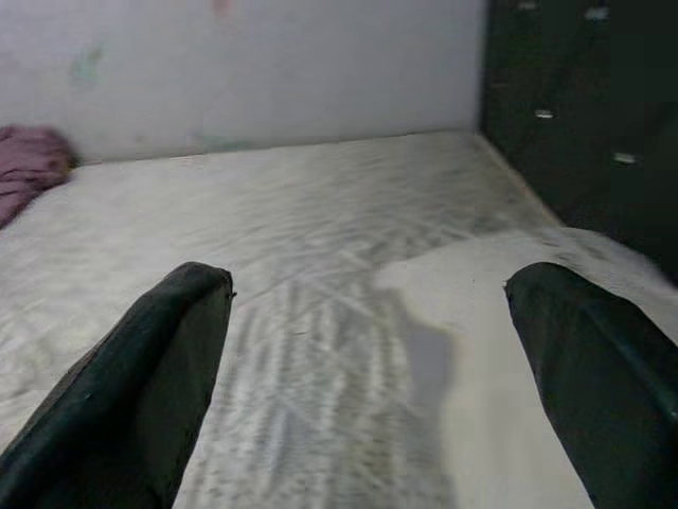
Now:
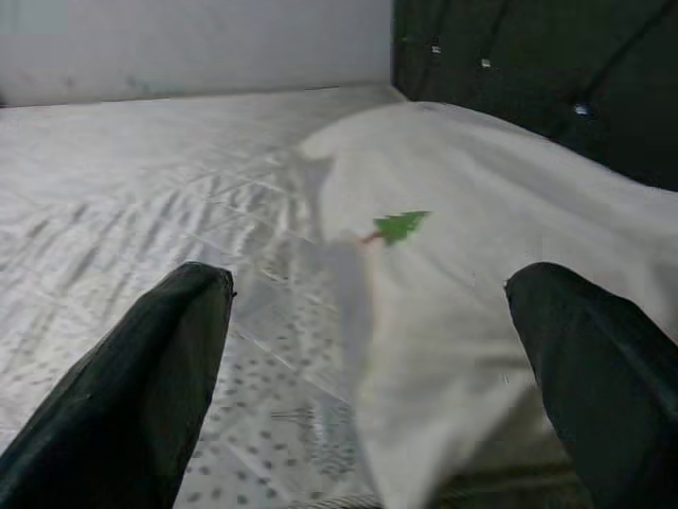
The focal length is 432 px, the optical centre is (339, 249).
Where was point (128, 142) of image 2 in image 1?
[199, 223]
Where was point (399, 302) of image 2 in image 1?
out of view
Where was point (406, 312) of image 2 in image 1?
out of view
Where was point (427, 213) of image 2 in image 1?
out of view
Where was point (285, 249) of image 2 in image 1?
[386, 429]
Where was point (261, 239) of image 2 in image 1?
[355, 405]
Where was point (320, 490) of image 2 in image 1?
out of view
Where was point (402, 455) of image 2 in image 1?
out of view
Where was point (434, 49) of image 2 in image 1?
[540, 113]
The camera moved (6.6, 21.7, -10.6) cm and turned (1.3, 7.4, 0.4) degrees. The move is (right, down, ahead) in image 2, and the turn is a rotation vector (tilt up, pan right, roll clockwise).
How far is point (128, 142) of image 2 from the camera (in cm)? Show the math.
Same point in image 1: (199, 223)
Lens distortion: small
Without the rotation = (199, 223) rotated by (-1.3, -7.4, -0.4) degrees = (134, 233)
Shift in y = 233 - 142 = 91 px
Pixels from centre = 233 - 249 = -16 px
Depth = (focal length * move down - pixels from centre * move ahead) / shift = (432 * 21.7 - (-16) * (-10.6)) / 91 = (9374.4 - 169.6) / 91 = 9204.8 / 91 = 101.2 cm
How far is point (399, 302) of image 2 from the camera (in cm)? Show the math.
Same point in image 1: out of view, so can't triangulate
Estimated depth ≈ 30.6 cm
